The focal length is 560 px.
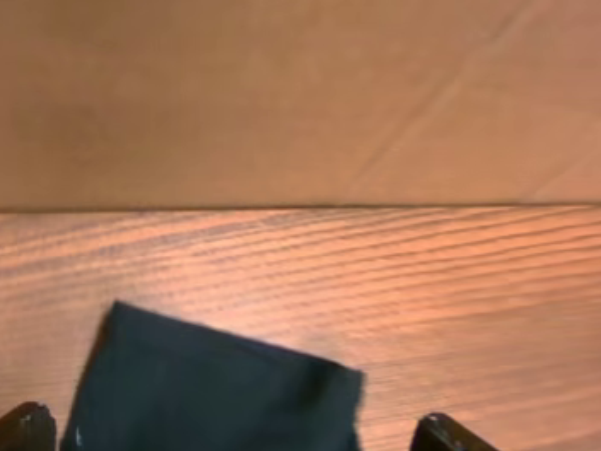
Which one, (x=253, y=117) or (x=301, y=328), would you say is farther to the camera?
(x=301, y=328)

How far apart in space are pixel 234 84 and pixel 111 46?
54mm

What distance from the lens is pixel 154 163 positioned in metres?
0.278

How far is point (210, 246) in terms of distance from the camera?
12.92 inches

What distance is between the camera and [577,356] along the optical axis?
38.3 centimetres

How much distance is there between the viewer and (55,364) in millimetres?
273

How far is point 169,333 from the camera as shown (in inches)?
11.77

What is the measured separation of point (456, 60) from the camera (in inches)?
9.70

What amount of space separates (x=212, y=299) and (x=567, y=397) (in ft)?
0.768

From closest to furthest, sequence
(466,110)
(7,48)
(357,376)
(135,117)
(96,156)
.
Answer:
(7,48) < (135,117) < (96,156) < (466,110) < (357,376)

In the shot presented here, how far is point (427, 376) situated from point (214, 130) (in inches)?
7.69

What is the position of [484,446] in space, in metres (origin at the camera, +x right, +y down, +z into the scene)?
(0.025, 0.031, 0.079)

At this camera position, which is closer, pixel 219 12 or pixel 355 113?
pixel 219 12

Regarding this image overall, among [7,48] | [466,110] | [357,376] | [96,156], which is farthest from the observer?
[357,376]

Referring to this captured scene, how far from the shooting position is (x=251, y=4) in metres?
0.194

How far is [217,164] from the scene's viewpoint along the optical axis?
291 millimetres

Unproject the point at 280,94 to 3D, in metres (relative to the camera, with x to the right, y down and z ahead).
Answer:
(-0.009, -0.057, 0.246)

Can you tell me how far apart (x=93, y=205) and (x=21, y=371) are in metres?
0.098

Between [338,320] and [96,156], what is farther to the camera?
[338,320]

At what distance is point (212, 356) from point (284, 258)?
7.5 centimetres

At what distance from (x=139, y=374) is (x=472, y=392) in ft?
0.654

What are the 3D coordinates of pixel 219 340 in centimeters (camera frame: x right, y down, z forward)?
(-4.6, 6.4, 30.7)

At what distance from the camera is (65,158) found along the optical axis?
259 millimetres
